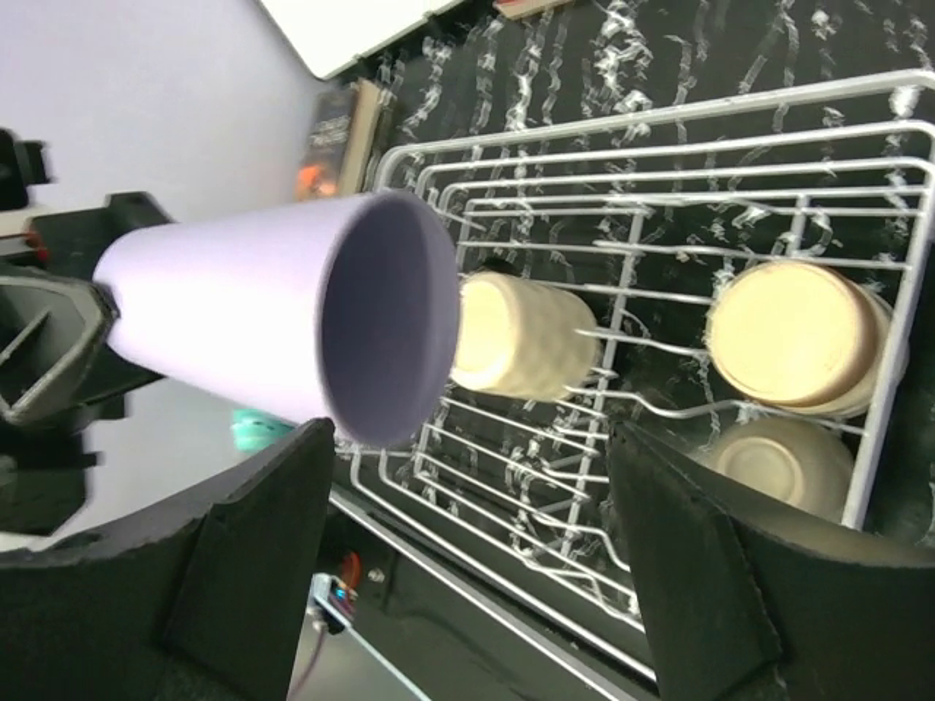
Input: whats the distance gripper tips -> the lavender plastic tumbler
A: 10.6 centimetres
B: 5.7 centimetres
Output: B
